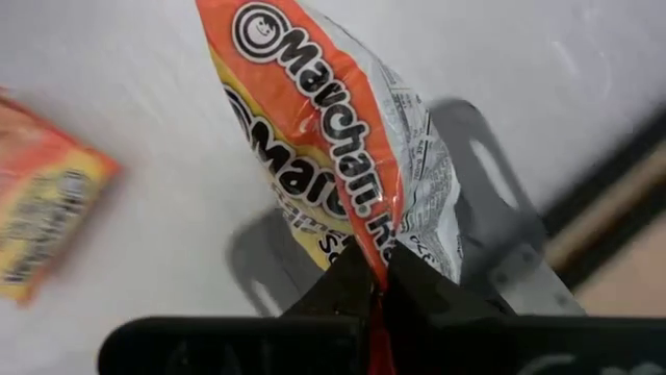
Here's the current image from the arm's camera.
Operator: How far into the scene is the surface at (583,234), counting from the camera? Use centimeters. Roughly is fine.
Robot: 31 centimetres.
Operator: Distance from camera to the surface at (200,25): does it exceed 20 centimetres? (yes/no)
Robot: Yes.
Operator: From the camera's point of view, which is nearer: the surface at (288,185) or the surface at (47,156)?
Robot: The surface at (288,185).
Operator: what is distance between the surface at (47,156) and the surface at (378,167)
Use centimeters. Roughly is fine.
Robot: 27 centimetres.
